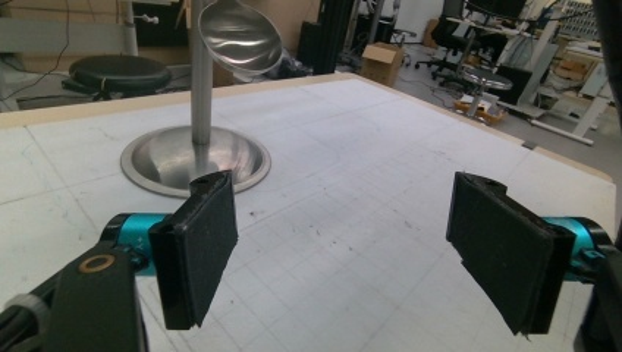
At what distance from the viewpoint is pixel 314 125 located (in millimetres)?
471

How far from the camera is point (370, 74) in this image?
3137mm

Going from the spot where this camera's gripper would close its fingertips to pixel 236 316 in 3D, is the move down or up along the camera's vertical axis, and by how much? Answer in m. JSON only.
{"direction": "down", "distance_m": 0.080}

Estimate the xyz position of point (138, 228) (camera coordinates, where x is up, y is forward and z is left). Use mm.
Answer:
(-12, 75, 41)

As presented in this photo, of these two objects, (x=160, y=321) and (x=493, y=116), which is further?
(x=493, y=116)

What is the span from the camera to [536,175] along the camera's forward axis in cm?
46.0

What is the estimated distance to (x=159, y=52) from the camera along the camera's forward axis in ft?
7.171

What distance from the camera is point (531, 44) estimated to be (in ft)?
10.920

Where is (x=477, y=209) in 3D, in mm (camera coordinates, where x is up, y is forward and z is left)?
(-9, 89, -47)

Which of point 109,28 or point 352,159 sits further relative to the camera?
point 109,28

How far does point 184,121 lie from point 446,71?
410.2 centimetres

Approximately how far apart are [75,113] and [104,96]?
798mm

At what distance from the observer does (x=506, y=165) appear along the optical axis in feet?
1.559

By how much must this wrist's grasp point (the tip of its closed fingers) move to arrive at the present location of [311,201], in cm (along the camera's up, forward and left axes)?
(-1.8, 19.9, 0.9)

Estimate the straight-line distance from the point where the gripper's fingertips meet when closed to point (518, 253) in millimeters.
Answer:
57

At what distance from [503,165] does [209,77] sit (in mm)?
428

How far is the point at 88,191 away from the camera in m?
0.269

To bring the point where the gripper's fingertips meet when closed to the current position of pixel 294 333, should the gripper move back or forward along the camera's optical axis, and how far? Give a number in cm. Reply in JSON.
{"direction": "forward", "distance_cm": 8.2}

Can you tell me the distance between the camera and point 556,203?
1.307 ft

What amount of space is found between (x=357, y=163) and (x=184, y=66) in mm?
2337

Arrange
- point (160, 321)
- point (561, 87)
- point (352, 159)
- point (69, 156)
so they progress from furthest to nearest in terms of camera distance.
point (561, 87) > point (352, 159) > point (69, 156) > point (160, 321)

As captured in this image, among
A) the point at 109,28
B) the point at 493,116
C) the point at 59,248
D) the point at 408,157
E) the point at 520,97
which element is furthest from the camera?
the point at 520,97

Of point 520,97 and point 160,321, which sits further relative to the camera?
point 520,97

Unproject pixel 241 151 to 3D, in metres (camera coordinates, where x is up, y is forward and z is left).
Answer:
(0.027, 0.354, 0.078)

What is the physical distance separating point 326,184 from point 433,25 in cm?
449.6

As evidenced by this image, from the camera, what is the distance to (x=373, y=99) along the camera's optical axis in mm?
637

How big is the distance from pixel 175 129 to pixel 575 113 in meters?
4.620
